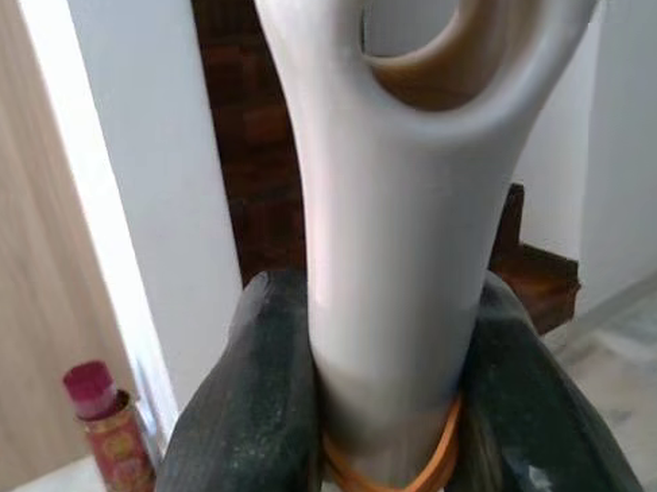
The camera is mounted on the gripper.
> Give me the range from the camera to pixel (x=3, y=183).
1.012 metres.
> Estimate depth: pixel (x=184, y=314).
0.827 metres.
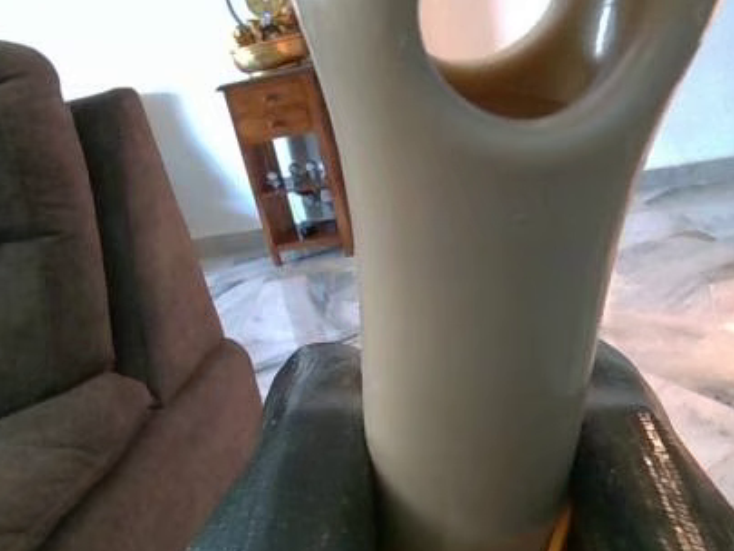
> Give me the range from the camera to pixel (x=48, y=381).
0.835 metres.
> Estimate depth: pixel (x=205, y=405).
0.976 metres.
